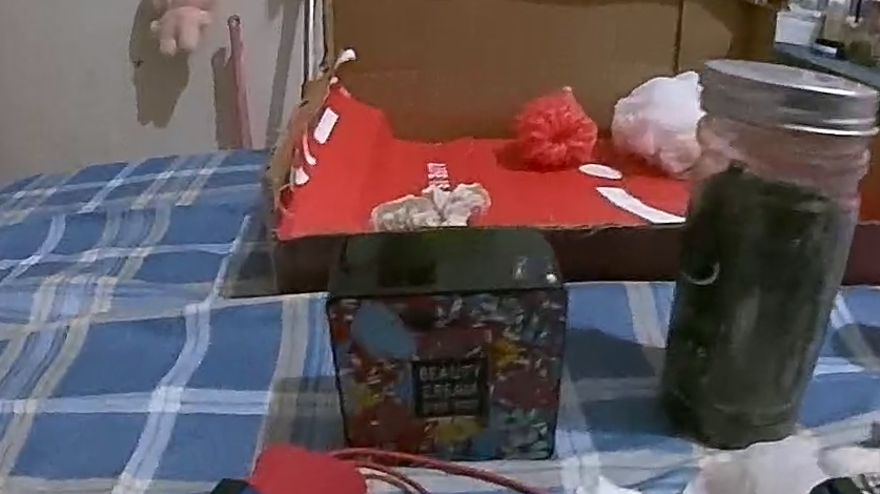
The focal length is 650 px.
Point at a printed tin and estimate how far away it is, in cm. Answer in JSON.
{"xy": [449, 359], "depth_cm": 18.7}
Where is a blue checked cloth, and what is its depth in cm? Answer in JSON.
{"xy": [7, 307], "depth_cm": 26.1}
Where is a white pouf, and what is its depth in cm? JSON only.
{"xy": [664, 118], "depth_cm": 44.9}
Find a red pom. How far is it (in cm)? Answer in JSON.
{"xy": [554, 134], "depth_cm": 44.1}
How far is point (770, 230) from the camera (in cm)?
18.3
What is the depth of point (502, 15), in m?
0.47
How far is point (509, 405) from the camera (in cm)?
19.9
